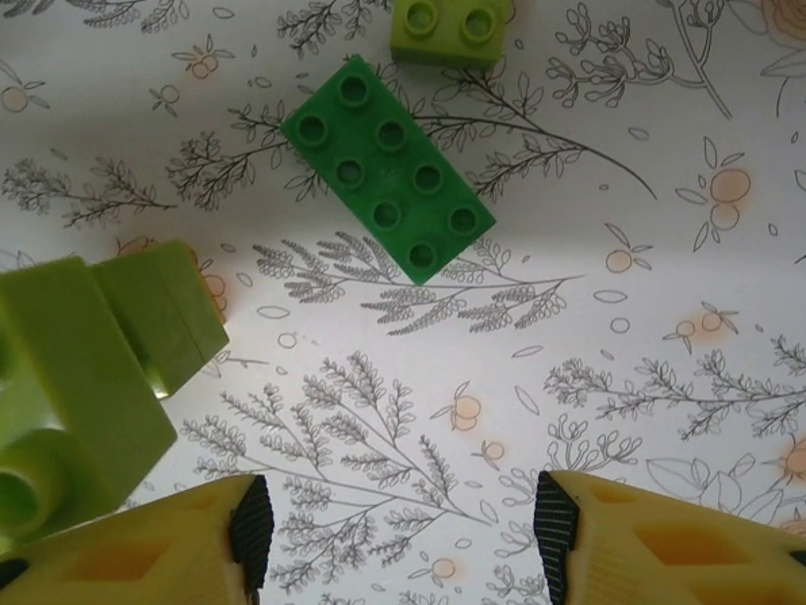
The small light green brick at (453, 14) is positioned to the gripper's right.
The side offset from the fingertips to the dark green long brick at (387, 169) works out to 0.3 cm left.
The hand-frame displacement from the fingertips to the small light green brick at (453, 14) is 1.5 cm right, 8.1 cm up and 9.5 cm forward.
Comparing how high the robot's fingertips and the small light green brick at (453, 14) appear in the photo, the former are lower.
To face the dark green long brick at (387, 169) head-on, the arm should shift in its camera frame up.
